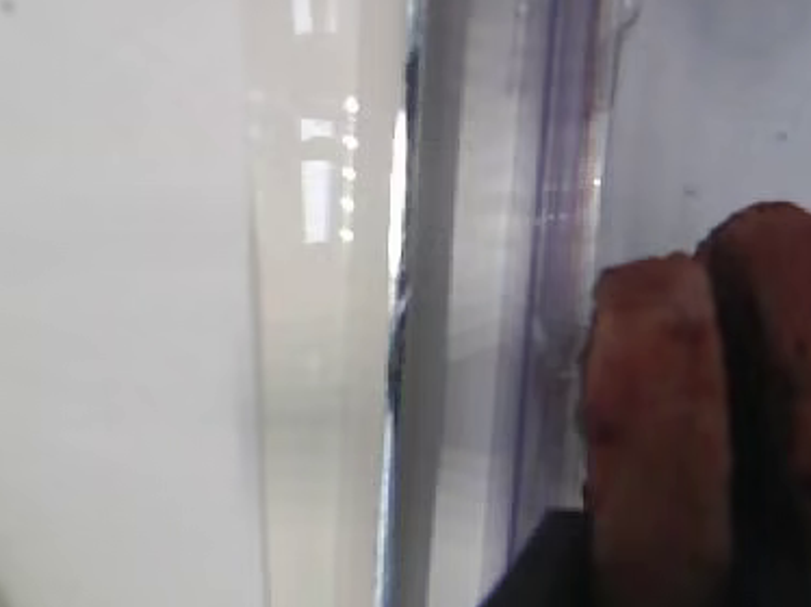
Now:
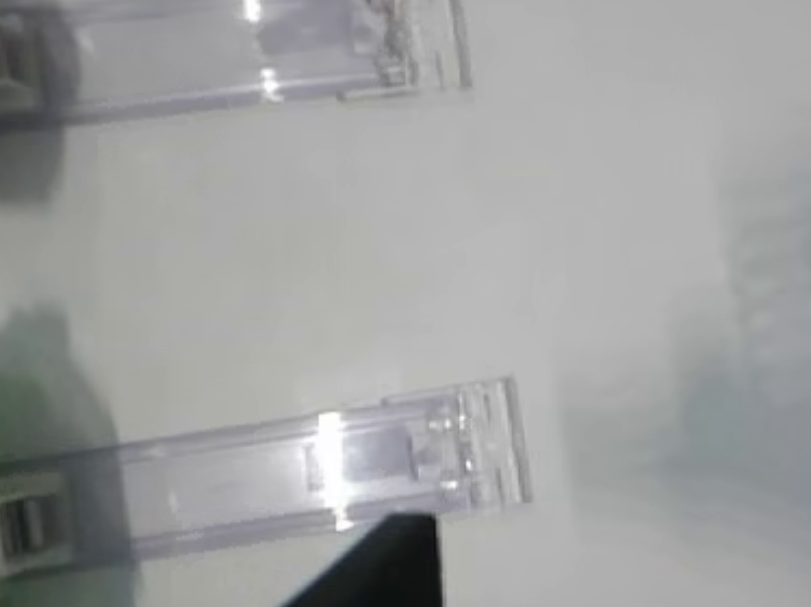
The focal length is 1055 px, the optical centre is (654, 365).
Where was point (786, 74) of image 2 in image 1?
out of view
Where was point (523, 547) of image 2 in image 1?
out of view
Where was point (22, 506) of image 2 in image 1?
out of view
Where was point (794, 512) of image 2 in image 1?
out of view
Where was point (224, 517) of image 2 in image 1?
out of view
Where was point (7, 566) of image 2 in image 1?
out of view
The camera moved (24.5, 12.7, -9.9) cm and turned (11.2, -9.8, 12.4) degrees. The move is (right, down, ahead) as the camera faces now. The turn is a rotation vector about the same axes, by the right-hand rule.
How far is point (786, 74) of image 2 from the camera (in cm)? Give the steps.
Same point in image 1: out of view, so can't triangulate
Estimated depth ≈ 31.3 cm
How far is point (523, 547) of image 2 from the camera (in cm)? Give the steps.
Same point in image 1: out of view, so can't triangulate
Estimated depth ≈ 31.2 cm
